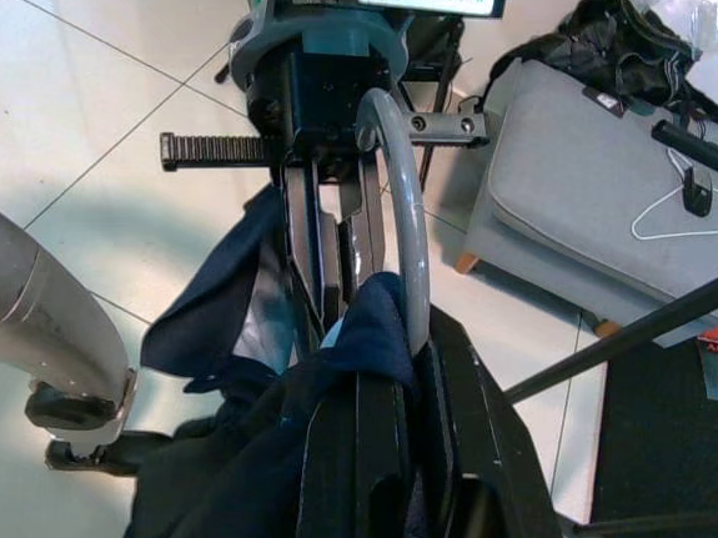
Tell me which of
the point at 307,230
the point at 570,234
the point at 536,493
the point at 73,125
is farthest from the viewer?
the point at 73,125

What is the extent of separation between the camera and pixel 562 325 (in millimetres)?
1065

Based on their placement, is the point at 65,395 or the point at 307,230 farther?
the point at 65,395

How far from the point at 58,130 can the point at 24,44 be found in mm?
248

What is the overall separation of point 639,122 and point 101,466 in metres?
1.064

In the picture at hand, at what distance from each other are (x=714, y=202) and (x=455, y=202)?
479 mm

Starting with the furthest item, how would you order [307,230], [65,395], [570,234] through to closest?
1. [570,234]
2. [65,395]
3. [307,230]

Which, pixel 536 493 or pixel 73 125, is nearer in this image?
pixel 536 493

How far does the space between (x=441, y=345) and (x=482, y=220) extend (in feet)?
2.711

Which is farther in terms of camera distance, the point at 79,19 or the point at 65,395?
the point at 79,19

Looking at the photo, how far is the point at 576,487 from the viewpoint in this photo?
908 millimetres

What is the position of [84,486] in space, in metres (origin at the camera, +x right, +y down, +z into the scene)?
(-0.398, 0.315, 0.732)

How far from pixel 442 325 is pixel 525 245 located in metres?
0.830

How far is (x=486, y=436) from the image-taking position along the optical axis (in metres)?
0.070

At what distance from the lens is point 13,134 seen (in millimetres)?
969

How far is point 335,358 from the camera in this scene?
0.078 meters

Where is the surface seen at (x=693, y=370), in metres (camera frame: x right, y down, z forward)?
(0.699, 0.211, 1.067)

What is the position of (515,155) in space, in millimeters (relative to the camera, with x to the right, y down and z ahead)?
(256, -187, 831)

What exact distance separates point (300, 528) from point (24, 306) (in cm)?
38.1

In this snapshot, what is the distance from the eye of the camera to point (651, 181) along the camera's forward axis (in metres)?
0.865

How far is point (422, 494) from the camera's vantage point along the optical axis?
0.072 m

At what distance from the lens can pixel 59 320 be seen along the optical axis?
0.400 metres

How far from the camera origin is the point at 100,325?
47.4 centimetres
